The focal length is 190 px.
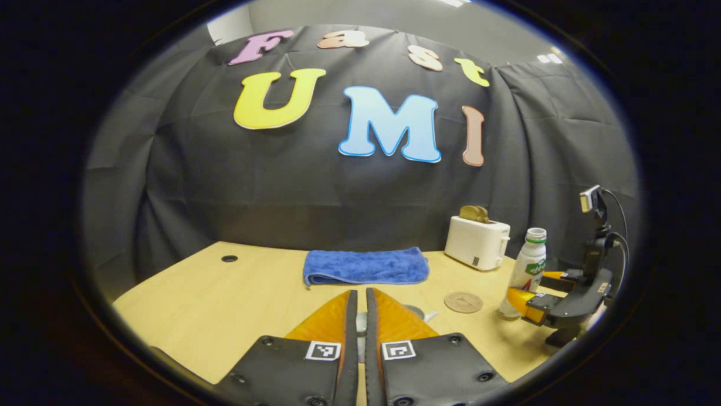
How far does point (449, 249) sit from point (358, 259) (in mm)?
387

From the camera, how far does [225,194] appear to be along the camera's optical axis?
58.5cm

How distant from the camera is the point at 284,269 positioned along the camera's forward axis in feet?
1.655

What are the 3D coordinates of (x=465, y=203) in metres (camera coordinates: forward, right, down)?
(0.742, 0.460, -0.001)

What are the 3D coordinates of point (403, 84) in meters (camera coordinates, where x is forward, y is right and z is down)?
(0.647, 0.183, -0.577)

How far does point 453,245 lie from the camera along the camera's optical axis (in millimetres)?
666

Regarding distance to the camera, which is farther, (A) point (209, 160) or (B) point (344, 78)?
(B) point (344, 78)

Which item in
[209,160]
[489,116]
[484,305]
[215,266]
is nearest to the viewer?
[484,305]

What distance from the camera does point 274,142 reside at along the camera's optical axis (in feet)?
1.970

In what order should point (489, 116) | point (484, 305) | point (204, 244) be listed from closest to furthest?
1. point (484, 305)
2. point (204, 244)
3. point (489, 116)

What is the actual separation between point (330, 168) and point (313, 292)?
0.454m

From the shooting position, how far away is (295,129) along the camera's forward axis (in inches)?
24.01

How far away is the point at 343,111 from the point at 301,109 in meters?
0.154

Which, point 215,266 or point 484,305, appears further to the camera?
point 215,266

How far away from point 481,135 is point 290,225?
959 millimetres

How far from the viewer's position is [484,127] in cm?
71.2

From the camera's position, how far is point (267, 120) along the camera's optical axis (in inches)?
22.13

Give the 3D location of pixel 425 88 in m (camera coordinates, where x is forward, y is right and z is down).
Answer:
(0.659, 0.286, -0.582)

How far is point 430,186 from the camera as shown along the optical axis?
70.4cm

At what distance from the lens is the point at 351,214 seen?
68.0 cm

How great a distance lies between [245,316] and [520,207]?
3.745 ft

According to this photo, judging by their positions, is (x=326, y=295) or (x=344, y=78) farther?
(x=344, y=78)

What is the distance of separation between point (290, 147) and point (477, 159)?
0.786 meters
